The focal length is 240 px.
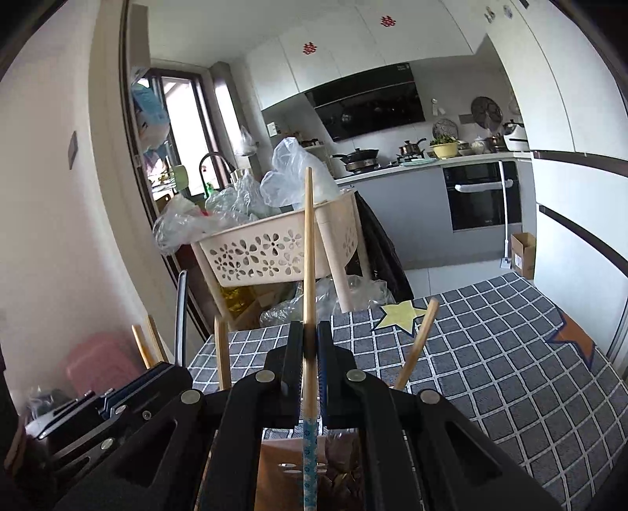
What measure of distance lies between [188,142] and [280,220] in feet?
5.825

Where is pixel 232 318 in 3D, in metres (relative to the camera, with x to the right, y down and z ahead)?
(-0.217, 0.144, 0.673)

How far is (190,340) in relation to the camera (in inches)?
25.49

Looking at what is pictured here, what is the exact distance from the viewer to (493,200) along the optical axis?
1249 millimetres

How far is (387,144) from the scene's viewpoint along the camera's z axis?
5.922 ft

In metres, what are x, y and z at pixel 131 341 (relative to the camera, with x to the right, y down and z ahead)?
(-0.720, 0.298, 0.765)

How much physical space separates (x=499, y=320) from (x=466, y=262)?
4.810ft

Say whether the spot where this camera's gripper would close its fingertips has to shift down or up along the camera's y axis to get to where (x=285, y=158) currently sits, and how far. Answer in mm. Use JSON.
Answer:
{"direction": "up", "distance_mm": 279}

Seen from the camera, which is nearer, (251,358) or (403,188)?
(251,358)

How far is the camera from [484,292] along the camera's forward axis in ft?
1.266

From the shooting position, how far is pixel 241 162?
1858mm

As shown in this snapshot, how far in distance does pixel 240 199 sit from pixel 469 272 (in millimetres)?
1517

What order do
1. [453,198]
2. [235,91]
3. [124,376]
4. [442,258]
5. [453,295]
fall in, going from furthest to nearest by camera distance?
[235,91] > [442,258] > [453,198] > [124,376] > [453,295]

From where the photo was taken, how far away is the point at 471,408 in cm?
19.9

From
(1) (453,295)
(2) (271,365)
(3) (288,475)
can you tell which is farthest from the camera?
(1) (453,295)

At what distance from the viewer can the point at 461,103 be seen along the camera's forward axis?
138.7cm

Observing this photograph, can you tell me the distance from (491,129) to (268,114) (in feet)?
6.517

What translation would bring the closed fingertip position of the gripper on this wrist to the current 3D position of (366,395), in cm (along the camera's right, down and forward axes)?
(1.8, 0.4, -6.0)

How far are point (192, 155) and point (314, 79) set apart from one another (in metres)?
1.156

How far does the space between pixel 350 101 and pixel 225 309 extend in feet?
6.115

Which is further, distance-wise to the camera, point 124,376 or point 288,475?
point 124,376

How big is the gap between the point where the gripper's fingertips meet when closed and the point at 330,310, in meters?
0.380

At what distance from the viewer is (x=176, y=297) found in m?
0.620

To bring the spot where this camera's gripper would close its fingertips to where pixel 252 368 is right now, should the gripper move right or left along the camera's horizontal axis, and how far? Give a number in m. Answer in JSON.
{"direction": "left", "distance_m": 0.100}

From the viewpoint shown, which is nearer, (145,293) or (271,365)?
(271,365)

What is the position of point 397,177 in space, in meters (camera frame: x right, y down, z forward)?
(0.610, -0.618, 1.473)

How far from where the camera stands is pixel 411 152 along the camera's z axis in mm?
1562
